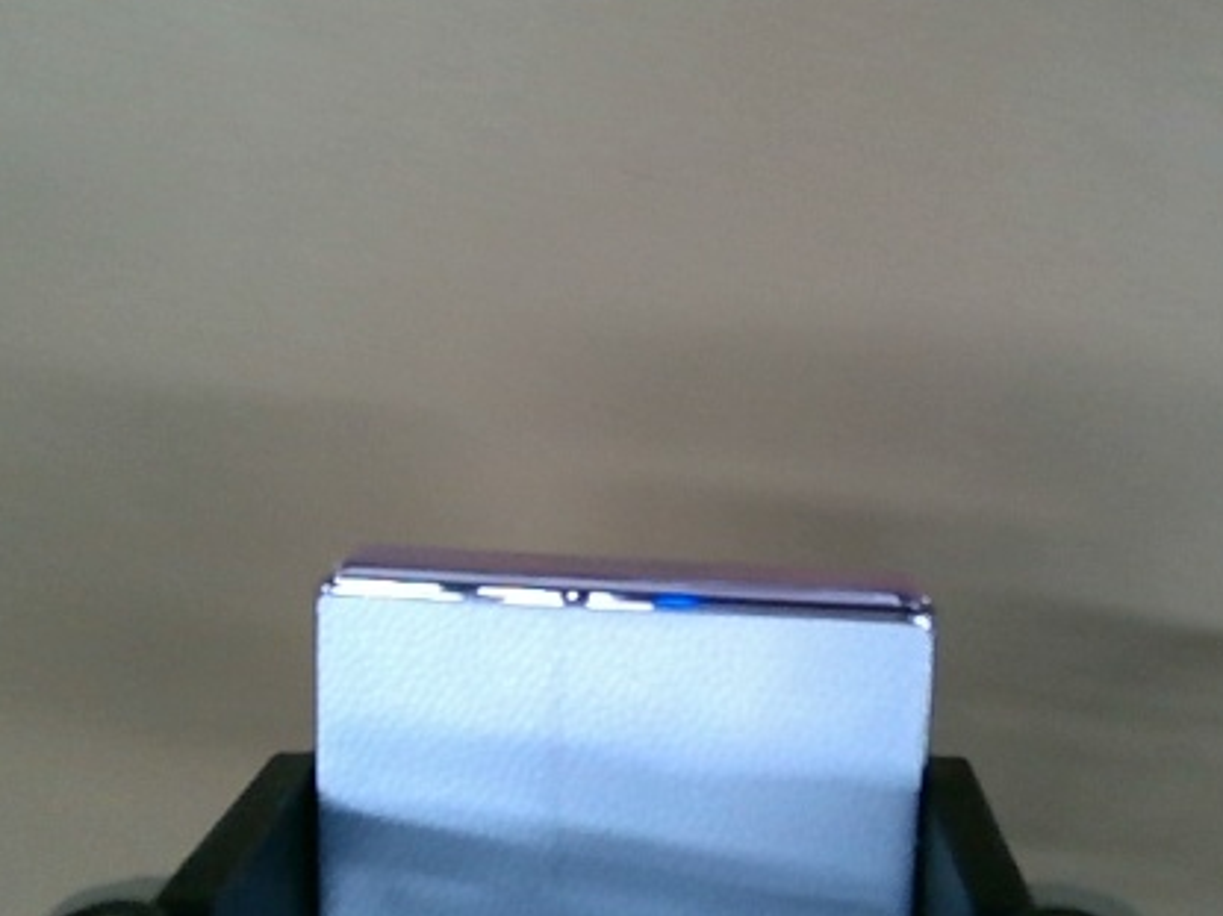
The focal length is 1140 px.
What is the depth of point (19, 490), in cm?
28.0
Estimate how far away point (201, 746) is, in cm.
29.6
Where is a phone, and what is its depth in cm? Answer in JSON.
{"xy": [623, 784], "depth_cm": 13.4}
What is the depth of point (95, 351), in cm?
27.5
